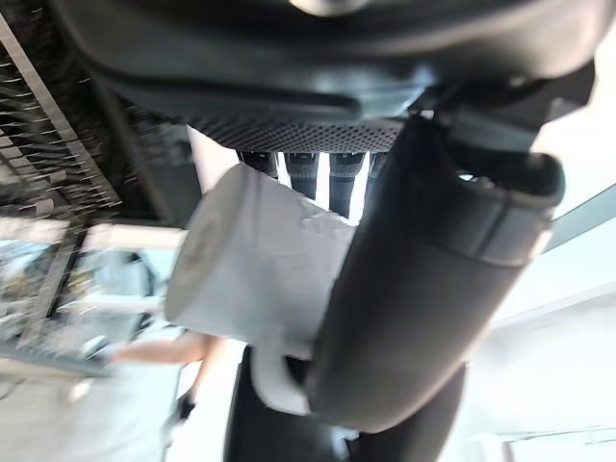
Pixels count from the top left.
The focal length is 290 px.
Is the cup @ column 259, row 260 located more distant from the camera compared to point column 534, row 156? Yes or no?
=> yes
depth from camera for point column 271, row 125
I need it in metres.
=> 0.066 m
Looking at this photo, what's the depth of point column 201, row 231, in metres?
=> 0.107 m
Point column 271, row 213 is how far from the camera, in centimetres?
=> 9.2 cm
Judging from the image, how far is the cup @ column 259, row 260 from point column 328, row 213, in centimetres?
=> 3.1 cm
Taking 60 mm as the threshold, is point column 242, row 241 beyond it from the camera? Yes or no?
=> yes
